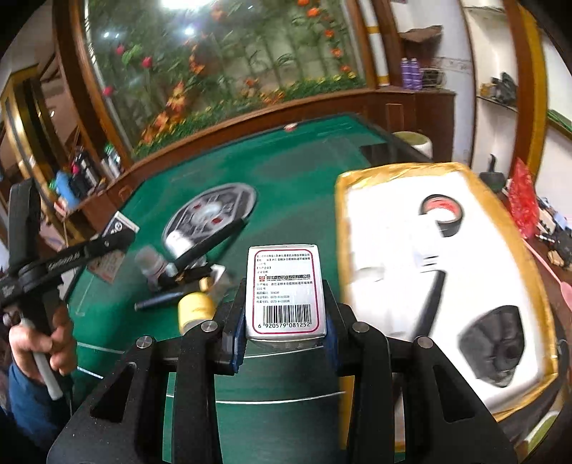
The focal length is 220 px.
Which is closer: the green table at (286, 171), the spot at (196, 309)?
Answer: the spot at (196, 309)
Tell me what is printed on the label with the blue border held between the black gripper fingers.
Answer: The label's border is red; it shows a barcode.
Who's farther from the camera here, the red-bordered barcode box at (285, 291) or the spot at (182, 127)?
Answer: the spot at (182, 127)
Who's closer to the camera, the spot at (112, 201) or the spot at (161, 301)?
Answer: the spot at (161, 301)
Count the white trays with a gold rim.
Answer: Just one.
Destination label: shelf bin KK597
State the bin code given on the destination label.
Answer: The bin code is KK597.
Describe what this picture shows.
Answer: A black gripper holds a small box with a barcode label above a green table scattered with objects, next to a white tray with a gold rim, while a hand holds another dark gripper on the left.
